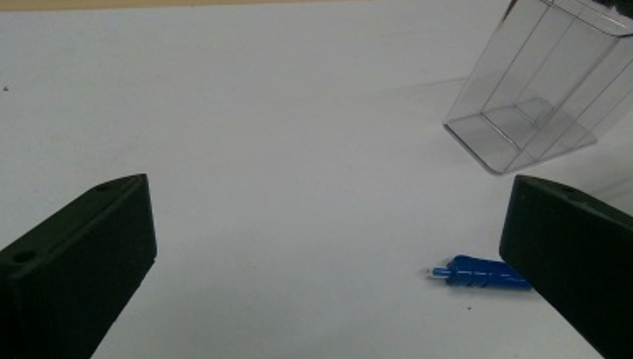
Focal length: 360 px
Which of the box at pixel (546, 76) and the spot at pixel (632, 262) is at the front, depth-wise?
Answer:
the spot at pixel (632, 262)
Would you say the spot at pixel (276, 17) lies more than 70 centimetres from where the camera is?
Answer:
no
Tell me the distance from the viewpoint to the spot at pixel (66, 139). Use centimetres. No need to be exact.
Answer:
21 centimetres
